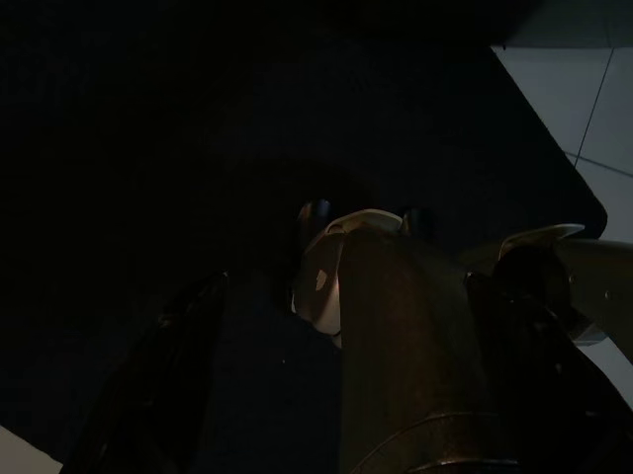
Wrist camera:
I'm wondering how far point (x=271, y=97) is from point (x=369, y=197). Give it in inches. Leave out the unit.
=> 8.7
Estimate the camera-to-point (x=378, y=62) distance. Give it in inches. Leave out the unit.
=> 25.0
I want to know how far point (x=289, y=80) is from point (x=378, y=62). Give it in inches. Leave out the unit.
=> 5.9
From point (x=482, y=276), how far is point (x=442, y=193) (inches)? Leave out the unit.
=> 23.9
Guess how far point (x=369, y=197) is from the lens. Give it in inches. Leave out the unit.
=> 25.9
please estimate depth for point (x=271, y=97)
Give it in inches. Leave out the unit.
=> 23.5
